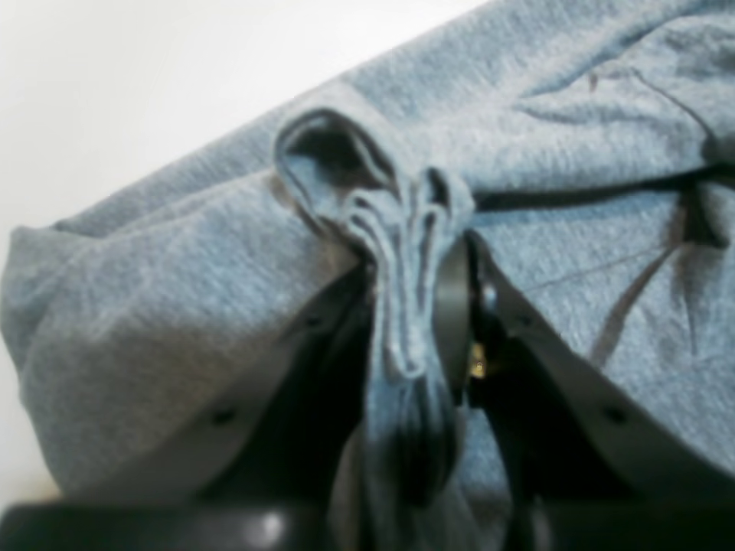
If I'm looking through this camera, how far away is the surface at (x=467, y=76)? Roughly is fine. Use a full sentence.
The surface at (x=467, y=76) sits 14 centimeters from the camera.

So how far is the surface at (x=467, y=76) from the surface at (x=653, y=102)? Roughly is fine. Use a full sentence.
The surface at (x=467, y=76) and the surface at (x=653, y=102) sit about 6 centimeters from each other.

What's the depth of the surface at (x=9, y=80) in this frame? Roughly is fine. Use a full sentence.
The surface at (x=9, y=80) has a depth from the camera of 20 centimeters.

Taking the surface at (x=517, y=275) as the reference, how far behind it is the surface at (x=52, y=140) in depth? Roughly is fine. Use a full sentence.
The front-to-back separation from the surface at (x=517, y=275) back to the surface at (x=52, y=140) is 5 centimeters.

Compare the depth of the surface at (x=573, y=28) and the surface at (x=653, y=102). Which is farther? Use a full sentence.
Comparing the surface at (x=573, y=28) with the surface at (x=653, y=102), the object at greater depth is the surface at (x=573, y=28).

